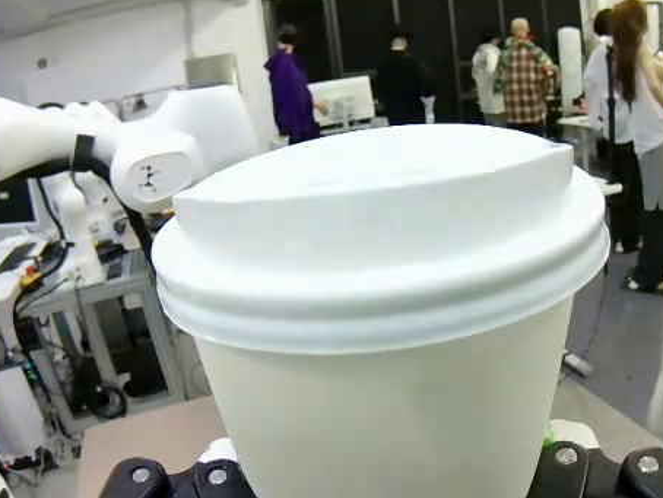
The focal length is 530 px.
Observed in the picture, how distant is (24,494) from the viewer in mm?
1887

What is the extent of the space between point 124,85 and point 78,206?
4425mm

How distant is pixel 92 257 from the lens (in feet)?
6.84

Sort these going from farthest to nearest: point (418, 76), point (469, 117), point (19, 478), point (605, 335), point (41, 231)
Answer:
point (469, 117) > point (418, 76) > point (41, 231) > point (605, 335) > point (19, 478)

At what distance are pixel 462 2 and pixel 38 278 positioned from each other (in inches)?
261.51

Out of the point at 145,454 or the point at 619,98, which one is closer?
the point at 145,454

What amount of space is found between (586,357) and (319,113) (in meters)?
3.25

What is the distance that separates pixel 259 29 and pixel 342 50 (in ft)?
3.58

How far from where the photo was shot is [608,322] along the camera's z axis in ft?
8.27

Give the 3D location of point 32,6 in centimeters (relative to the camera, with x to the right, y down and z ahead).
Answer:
(-297.7, -235.5, 426.7)

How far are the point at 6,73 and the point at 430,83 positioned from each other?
478.5cm

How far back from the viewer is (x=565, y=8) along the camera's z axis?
720.6 cm

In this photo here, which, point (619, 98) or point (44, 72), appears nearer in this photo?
point (619, 98)

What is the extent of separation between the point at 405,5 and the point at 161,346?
5.90 meters

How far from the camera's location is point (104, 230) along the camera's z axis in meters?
2.78

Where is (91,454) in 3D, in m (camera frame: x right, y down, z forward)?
(-0.422, 0.351, 0.810)

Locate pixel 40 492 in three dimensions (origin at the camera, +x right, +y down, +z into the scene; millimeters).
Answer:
(-1293, 1044, 1907)

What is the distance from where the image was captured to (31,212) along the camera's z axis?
261.0cm

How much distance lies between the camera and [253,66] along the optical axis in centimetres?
623.9

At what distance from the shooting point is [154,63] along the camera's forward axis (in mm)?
5821

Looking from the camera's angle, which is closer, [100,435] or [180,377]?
[100,435]

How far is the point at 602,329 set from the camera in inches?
97.39

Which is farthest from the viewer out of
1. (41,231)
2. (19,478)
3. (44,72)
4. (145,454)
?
(44,72)
